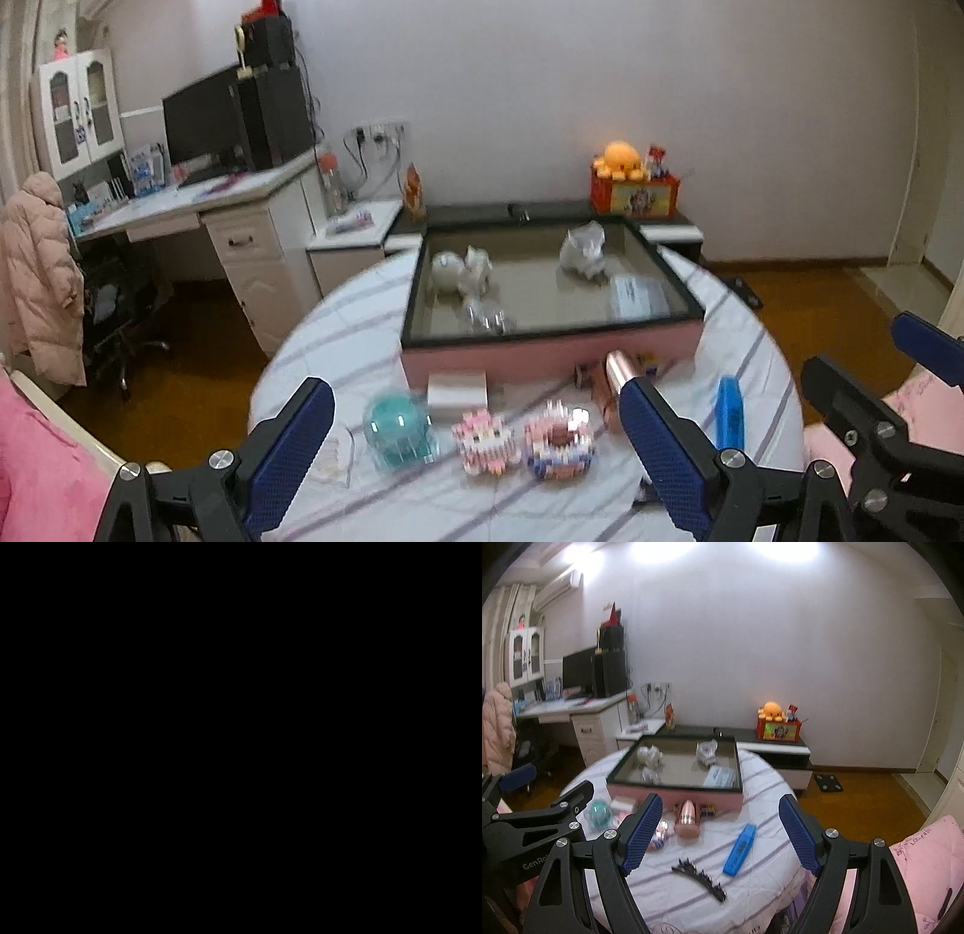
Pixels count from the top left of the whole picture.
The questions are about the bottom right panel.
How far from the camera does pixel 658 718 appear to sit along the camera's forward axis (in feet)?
5.250

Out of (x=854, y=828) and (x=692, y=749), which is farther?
(x=854, y=828)

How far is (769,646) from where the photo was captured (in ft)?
4.193

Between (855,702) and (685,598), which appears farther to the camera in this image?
(855,702)

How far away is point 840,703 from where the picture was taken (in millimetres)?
1423

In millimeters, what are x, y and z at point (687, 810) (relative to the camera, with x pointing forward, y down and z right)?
(304, 107, -55)

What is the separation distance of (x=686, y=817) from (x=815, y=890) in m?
0.268

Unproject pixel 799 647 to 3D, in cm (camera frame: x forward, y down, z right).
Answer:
(125.2, -82.4, 64.6)

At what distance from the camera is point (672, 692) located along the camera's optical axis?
1.495 meters

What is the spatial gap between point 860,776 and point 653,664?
2.411m

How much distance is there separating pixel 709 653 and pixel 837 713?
1.266m

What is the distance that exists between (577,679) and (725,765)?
1.724m

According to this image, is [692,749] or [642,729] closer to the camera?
[692,749]

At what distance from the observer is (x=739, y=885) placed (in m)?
0.212

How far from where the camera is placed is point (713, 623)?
1.219 meters

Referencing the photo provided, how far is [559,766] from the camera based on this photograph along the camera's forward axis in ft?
5.163

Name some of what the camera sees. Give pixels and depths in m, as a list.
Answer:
- black hair clip (700, 878): 0.218 m
- blue marker (739, 845): 0.267 m
- low cabinet (771, 747): 1.297 m
- rose-gold cylinder (688, 818): 0.288 m

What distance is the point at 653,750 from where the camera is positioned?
0.453 metres
